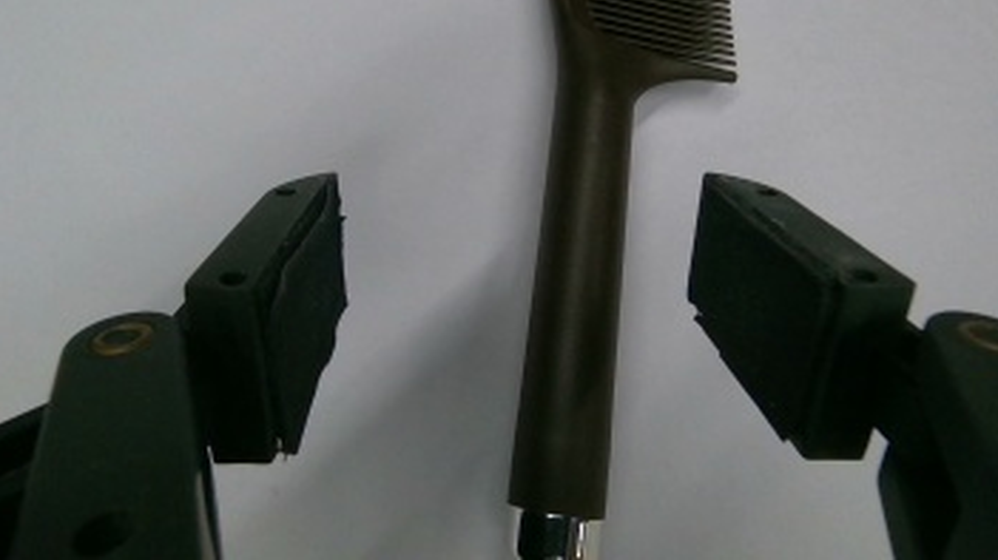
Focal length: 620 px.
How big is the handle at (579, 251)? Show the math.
Actual size ≈ 9.5 cm
Opposite edges: (556, 513), (596, 71)
Size in the image = √((596 − 556)² + (513 − 71)²) = 444 px
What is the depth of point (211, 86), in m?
0.153
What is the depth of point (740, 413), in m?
0.141
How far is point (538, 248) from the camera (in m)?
0.137
